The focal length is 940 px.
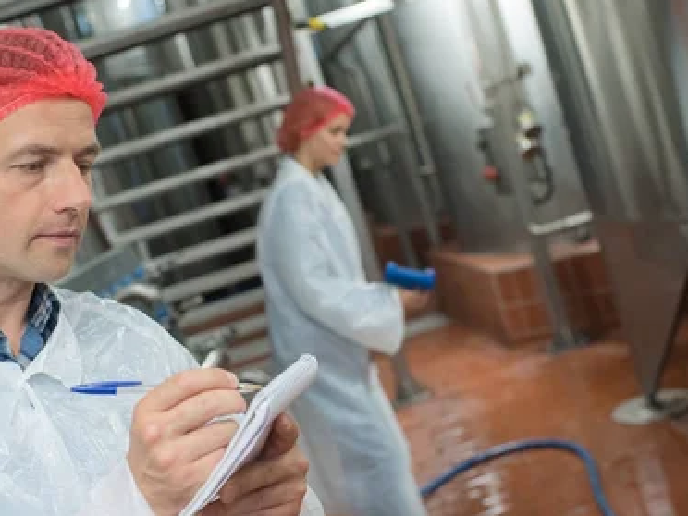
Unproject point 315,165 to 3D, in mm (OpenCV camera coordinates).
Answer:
(-91, -292, 2987)

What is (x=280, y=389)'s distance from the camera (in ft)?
3.00

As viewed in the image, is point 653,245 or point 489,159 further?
point 489,159

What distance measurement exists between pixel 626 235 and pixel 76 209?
259 cm

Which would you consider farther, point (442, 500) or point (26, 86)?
point (442, 500)

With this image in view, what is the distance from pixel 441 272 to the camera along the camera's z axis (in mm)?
6642

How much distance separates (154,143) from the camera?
150 inches

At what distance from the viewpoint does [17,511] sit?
1016 millimetres

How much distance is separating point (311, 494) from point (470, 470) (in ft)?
7.94

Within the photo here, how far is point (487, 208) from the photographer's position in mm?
5895

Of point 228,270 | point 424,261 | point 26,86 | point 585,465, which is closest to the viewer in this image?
point 26,86

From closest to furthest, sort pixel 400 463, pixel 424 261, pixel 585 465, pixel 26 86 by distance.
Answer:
pixel 26 86 → pixel 400 463 → pixel 585 465 → pixel 424 261

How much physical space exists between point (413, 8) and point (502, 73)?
123 centimetres

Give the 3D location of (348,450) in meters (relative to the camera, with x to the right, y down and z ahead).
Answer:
(0.01, 0.58, 2.85)

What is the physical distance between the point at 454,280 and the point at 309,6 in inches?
106

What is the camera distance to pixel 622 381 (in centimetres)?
418

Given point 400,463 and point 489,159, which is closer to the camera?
point 400,463

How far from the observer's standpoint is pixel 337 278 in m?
2.81

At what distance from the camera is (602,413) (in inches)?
152

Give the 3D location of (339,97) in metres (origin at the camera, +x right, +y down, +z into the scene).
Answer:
(-0.02, -0.51, 2.98)

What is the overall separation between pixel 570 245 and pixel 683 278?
220 cm

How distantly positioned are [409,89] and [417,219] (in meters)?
1.20

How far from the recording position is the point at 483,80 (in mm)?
5202
